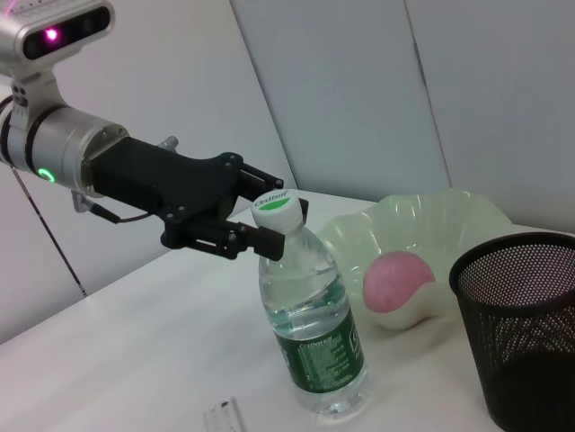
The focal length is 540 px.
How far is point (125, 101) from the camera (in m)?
0.824
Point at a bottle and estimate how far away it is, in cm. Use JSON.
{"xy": [302, 290], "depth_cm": 37.2}
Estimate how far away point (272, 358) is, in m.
0.514
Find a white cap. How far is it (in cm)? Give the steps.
Position in the image: (276, 211)
Endpoints: (254, 218), (300, 207)
Apparent size = sqrt((300 - 254)^2 + (218 - 207)^2) = 47 px
True size ≈ 3.2 cm
Distance = focal length * true size / apparent size = 540 * 3.2 / 47 = 36.8 cm
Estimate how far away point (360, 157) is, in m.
0.788
